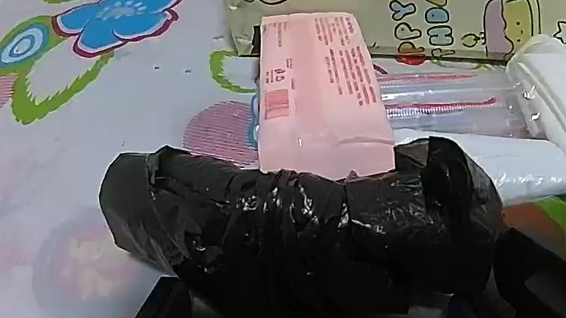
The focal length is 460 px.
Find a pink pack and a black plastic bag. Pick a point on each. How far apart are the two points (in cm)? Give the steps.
Pink pack: at (320, 115), depth ≈ 13.4 cm
Black plastic bag: at (288, 252), depth ≈ 9.0 cm
Gap in the image plane ≈ 3.3 cm
Depth gap = 13.4 - 9.0 = 4.4 cm
Distance = √(gap in the image plane² + depth gap²) = √(3.3² + 4.4²) = 5.5 cm
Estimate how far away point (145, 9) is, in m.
0.253
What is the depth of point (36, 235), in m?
0.137
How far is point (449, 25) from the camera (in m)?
0.194
